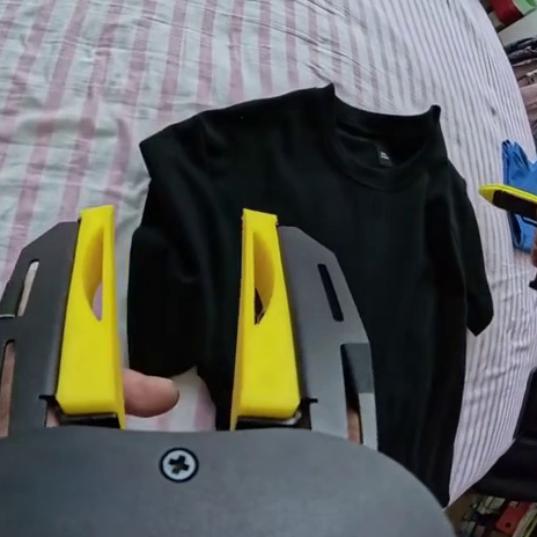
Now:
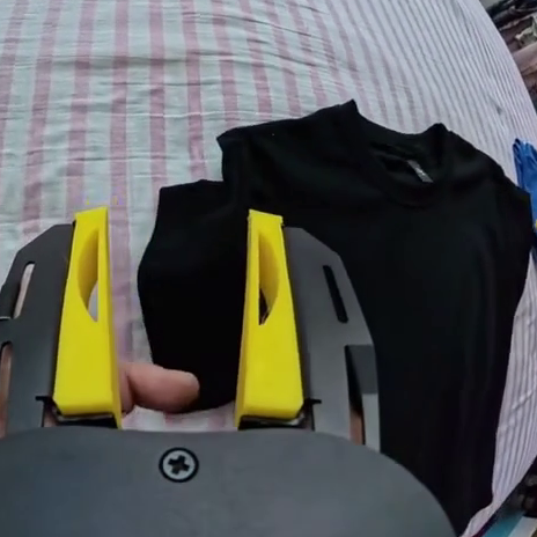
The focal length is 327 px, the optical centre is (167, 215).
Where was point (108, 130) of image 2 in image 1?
[173, 6]
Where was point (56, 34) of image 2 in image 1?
out of view
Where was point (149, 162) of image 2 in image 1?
[200, 33]
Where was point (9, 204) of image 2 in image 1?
[90, 31]
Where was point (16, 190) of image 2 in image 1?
[97, 24]
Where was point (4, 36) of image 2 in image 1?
out of view
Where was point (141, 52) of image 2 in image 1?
out of view
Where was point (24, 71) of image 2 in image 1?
out of view
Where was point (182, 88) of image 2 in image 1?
out of view
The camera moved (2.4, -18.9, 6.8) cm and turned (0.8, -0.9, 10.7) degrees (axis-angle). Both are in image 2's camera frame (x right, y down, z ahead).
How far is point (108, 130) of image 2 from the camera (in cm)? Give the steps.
Match in image 1: (173, 6)
Lens distortion: too large to triangulate
Depth by eye ≈ 33.6 cm
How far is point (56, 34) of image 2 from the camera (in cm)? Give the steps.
Match in image 1: out of view, so can't triangulate
Depth by eye ≈ 34.1 cm
